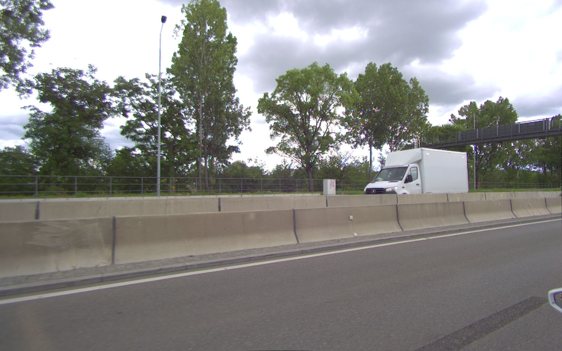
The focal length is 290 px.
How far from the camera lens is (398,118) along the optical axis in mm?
38148

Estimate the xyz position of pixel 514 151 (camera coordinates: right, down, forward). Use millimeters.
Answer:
(55367, -6136, 68915)

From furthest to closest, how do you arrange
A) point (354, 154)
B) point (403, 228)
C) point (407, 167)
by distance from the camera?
1. point (354, 154)
2. point (407, 167)
3. point (403, 228)

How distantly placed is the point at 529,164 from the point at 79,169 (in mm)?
96238

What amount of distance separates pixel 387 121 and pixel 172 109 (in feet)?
88.9

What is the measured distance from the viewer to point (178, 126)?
86.2 ft

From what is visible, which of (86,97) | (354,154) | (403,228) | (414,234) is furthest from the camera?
(354,154)

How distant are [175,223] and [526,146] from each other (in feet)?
282

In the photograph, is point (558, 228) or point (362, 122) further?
point (362, 122)

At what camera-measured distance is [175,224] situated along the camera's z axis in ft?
17.1

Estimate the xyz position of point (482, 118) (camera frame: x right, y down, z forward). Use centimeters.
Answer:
(3698, -1048, 5354)

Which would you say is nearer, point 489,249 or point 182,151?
point 489,249

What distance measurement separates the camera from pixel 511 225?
9527mm

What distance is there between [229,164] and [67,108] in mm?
15155

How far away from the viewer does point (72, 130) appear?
2129cm

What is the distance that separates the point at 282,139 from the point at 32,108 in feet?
89.2

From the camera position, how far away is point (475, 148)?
58.1 metres

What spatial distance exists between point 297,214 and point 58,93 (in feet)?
73.6

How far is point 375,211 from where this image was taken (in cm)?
786

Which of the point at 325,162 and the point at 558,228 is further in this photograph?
the point at 325,162

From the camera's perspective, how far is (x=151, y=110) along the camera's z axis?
23.8 metres

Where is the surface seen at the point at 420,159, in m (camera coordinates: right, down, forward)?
(7.13, -0.91, 14.93)

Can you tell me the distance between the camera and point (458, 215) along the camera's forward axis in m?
9.93
